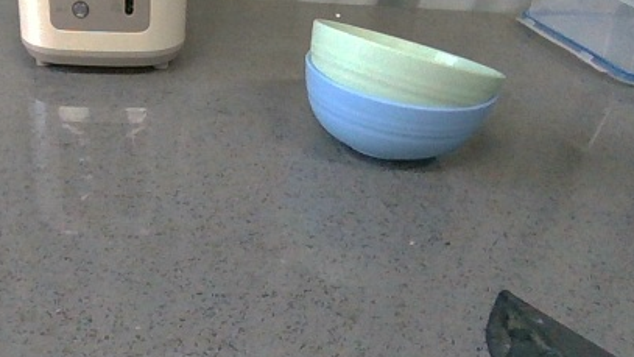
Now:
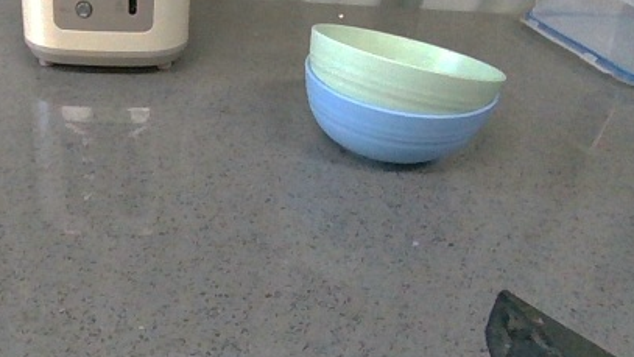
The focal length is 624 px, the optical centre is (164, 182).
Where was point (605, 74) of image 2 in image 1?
[601, 72]
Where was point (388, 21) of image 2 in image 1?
[385, 20]
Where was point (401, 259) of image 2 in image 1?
[397, 258]
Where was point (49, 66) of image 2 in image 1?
[45, 66]
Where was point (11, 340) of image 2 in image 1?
[8, 341]
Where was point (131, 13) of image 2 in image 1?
[128, 13]
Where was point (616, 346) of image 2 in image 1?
[612, 345]
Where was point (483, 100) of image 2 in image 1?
[483, 95]
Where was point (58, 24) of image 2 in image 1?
[54, 24]
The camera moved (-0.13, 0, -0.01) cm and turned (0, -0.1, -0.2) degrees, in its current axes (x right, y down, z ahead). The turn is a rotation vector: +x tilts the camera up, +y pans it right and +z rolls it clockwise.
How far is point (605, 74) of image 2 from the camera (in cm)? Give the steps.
Same point in image 1: (601, 72)
Lens distortion: small
Without the rotation = (601, 72) rotated by (0, 0.1, 0.2) degrees = (603, 73)
Disparity in x = 603 - 605 = -2 px, too small to triangulate
Depth by eye ≈ 62.4 cm
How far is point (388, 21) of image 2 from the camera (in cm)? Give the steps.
Same point in image 1: (385, 20)
Lens distortion: small
Without the rotation = (385, 20) rotated by (0, 0.1, 0.2) degrees = (387, 21)
Disparity in x = 387 - 388 = -1 px, too small to triangulate
Depth by eye ≈ 74.2 cm
